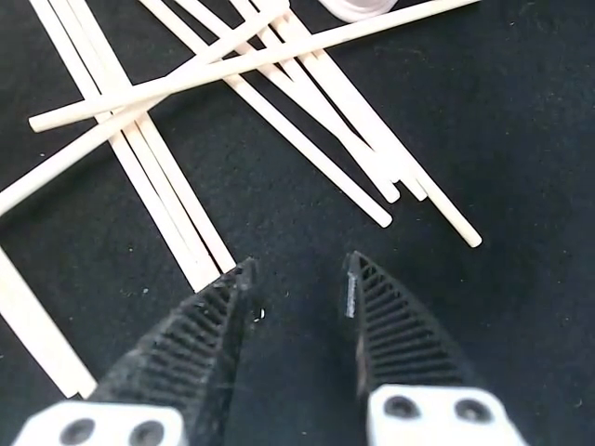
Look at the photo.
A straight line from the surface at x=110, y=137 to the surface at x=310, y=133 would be 3.1 inches long.
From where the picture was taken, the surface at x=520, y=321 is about 7.5 inches away.
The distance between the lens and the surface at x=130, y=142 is 6.4 inches.
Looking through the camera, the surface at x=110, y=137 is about 6.3 inches away.
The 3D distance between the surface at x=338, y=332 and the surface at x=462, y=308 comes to 2.2 inches.
